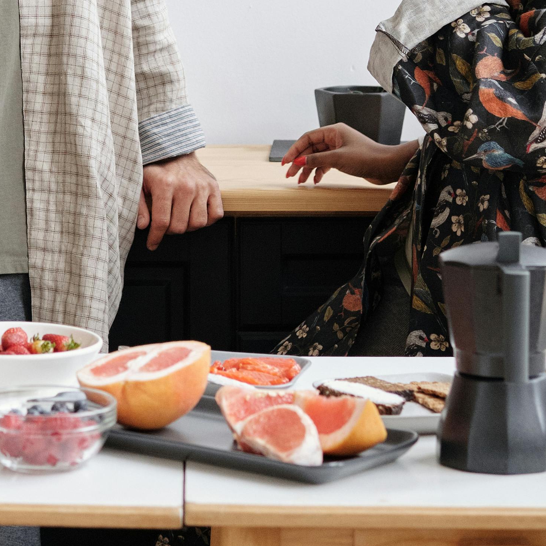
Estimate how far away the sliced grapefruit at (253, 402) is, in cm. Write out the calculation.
Opposite edges: (228, 426), (290, 389)
Actual size ≈ 6.6 cm
Size in pixels = √((290 - 228)² + (426 - 389)²) = 72 px
Focal length ≈ 1750 px
Depth = focal length · actual size / size in pixels = 1750 · 6.6 / 72 = 160.4 cm
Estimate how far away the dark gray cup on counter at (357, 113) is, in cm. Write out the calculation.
Opposite edges: (314, 93), (404, 119)
Actual size ≈ 13.7 cm
Size in pixels = √((404 - 314)² + (119 - 93)²) = 94 px
Depth = focal length · actual size / size in pixels = 1750 · 13.7 / 94 = 255.1 cm
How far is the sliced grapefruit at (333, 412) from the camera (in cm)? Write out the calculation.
Opposite edges: (295, 391), (386, 438)
Actual size ≈ 8.8 cm
Size in pixels = √((386 - 295)² + (438 - 391)²) = 102 px
Depth = focal length · actual size / size in pixels = 1750 · 8.8 / 102 = 151.0 cm
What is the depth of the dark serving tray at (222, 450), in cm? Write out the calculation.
Opposite edges: (107, 434), (391, 460)
Actual size ≈ 24.8 cm
Size in pixels = √((391 - 107)² + (460 - 434)²) = 285 px
Depth = focal length · actual size / size in pixels = 1750 · 24.8 / 285 = 152.3 cm
